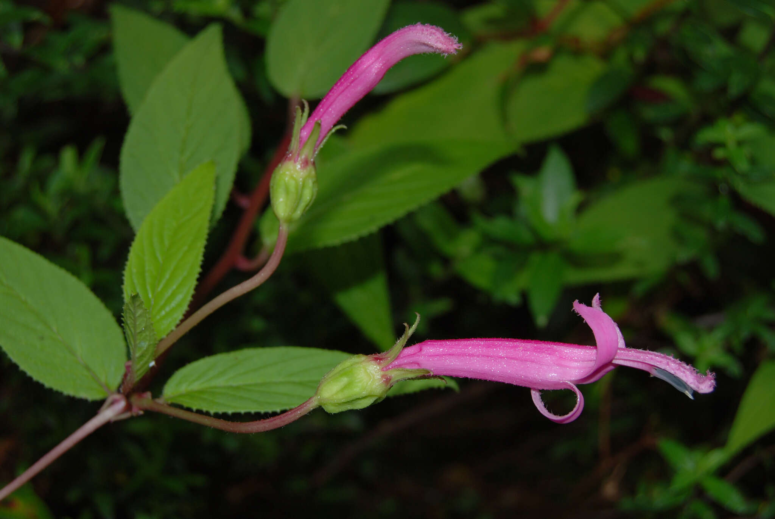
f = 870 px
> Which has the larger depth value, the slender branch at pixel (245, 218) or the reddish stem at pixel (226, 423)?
the slender branch
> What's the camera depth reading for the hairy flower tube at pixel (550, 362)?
about 0.139 m
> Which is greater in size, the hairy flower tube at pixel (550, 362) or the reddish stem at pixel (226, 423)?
the hairy flower tube
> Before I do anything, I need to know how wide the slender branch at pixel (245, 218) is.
about 0.003 m
